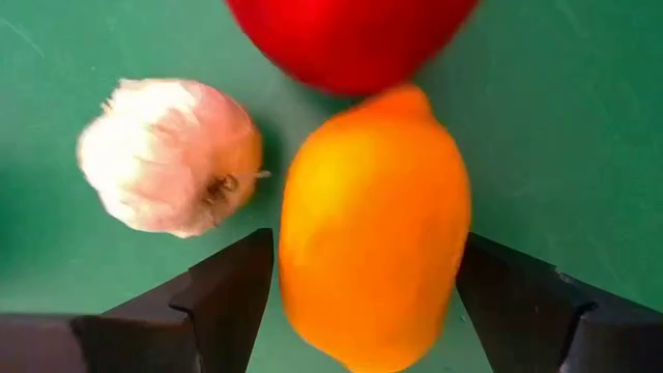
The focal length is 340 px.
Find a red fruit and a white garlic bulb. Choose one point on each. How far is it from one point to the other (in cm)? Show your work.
Red fruit: at (350, 46), depth ≈ 7.3 cm
White garlic bulb: at (171, 145), depth ≈ 8.4 cm
Gap across the image ≈ 4.9 cm
Depth gap = 8.4 - 7.3 = 1.1 cm
Straight-line distance = √(gap across the image² + depth gap²) = √(4.9² + 1.1²) = 5.0 cm
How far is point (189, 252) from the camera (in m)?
0.128
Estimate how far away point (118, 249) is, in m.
0.130
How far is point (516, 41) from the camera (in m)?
0.116
